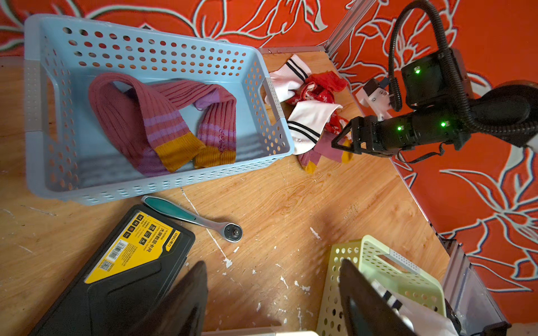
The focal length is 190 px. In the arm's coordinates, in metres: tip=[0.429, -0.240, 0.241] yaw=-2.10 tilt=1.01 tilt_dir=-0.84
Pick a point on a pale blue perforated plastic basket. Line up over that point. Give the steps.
Pale blue perforated plastic basket: at (77, 168)
Going straight down, the gripper lands at: (206, 265)
Offset right in the image: about -0.173 m
Offset up in the image: about 0.102 m
Image right, in the arm's axes = (cos(yaw), sin(yaw)) = (cos(-2.10), sin(-2.10)) = (-0.505, -0.863)
Image up, in the arm's axes = (-sin(yaw), cos(yaw)) = (0.863, -0.505)
Move = offset right * image right + offset up * image up = -0.173 * (-0.505, -0.863) + 0.102 * (0.863, -0.505) = (0.175, 0.098) m
New position = tip + move = (0.429, -0.240) + (0.175, 0.098) = (0.604, -0.142) m
Distance to move = sqrt(0.175^2 + 0.098^2) = 0.201 m
Lined up to begin with (within 0.02 m)? 0.201 >= 0.02, so no
